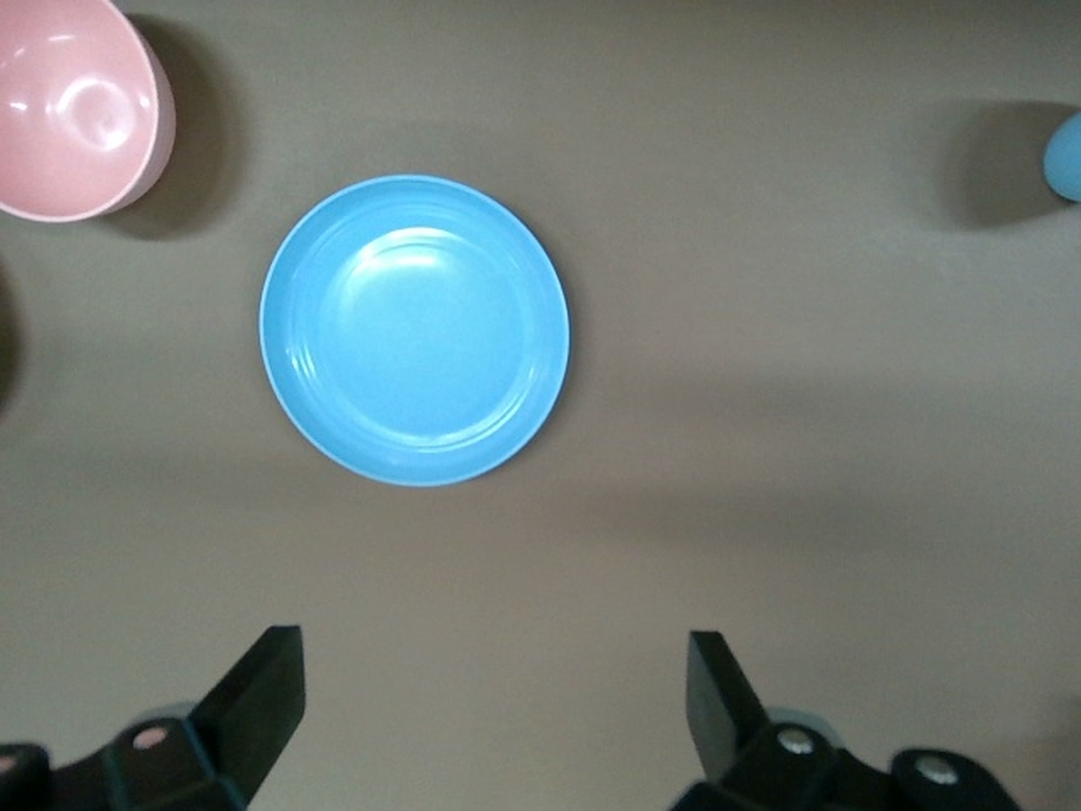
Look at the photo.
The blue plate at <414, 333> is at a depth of 0.43m.
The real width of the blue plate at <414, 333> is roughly 0.20m.
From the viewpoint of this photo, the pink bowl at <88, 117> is 0.40m away.
